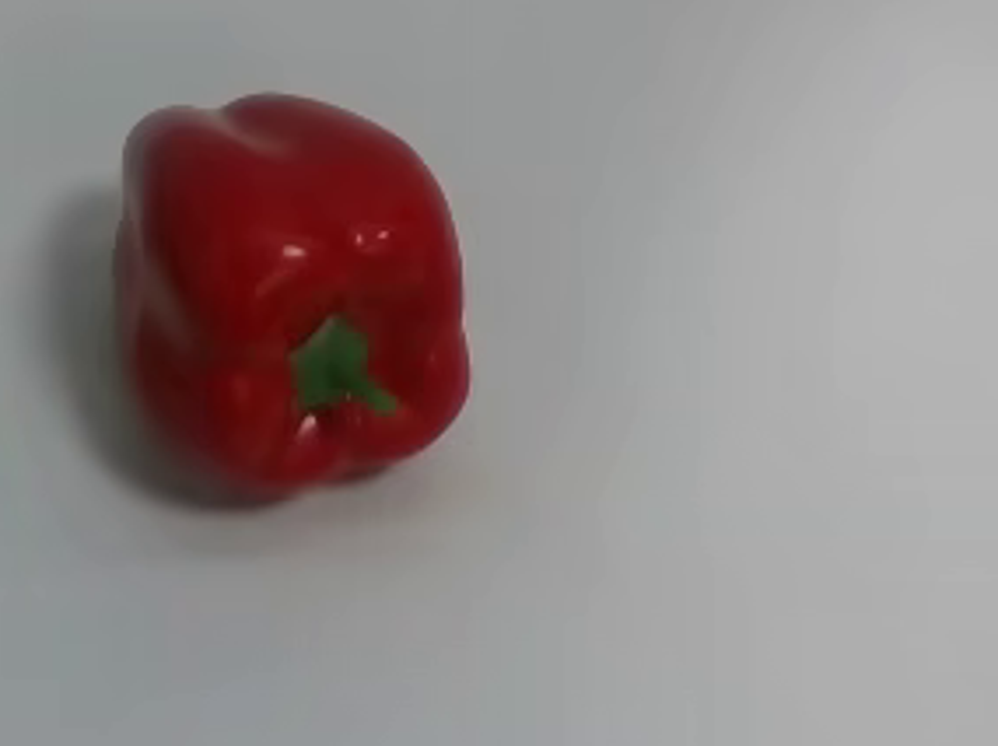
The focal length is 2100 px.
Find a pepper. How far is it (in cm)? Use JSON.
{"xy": [288, 271], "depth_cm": 42.2}
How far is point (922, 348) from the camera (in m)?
0.490
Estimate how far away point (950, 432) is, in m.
0.474
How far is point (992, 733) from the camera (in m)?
0.425
